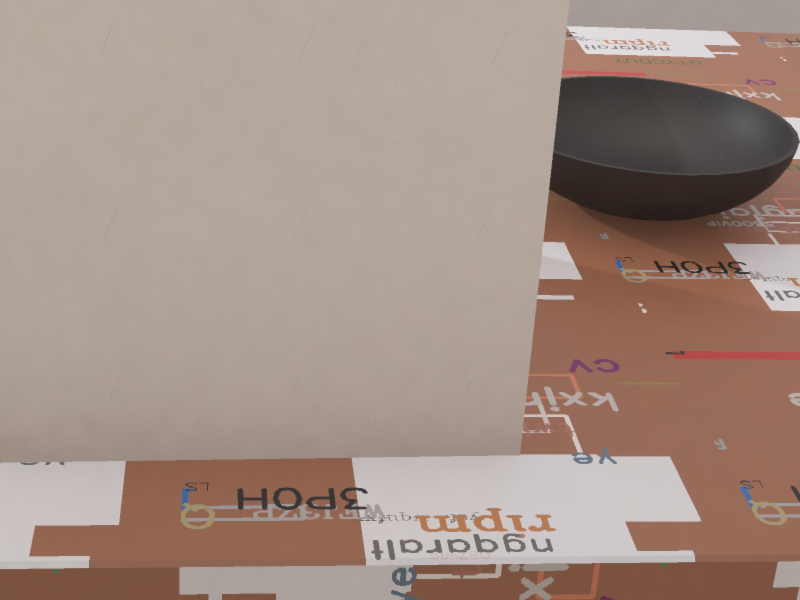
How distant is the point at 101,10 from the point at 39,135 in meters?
0.055

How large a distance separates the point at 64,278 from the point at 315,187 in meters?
0.107

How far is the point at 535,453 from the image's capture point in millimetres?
688

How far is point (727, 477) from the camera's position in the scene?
2.229 ft

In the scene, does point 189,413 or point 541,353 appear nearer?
point 189,413

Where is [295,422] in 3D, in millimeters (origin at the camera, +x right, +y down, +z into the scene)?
(-45, 53, 664)

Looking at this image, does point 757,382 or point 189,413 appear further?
point 757,382

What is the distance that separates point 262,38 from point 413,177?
0.083 metres

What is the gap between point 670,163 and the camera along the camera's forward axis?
1.023 m

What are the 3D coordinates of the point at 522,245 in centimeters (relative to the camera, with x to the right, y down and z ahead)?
(5.1, -2.3, 64.1)

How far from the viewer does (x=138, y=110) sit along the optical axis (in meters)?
0.595

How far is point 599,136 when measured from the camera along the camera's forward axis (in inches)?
40.78

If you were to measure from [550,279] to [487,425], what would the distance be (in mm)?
199

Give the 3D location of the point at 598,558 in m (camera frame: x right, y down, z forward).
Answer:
(0.079, 0.103, 0.618)

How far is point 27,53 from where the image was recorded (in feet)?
1.903

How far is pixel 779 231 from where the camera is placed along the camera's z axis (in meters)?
0.943

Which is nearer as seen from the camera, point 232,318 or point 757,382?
point 232,318

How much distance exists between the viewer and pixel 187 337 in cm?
64.0

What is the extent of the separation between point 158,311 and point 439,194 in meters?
0.124

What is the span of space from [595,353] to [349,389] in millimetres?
170

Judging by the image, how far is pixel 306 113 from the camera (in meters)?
0.604
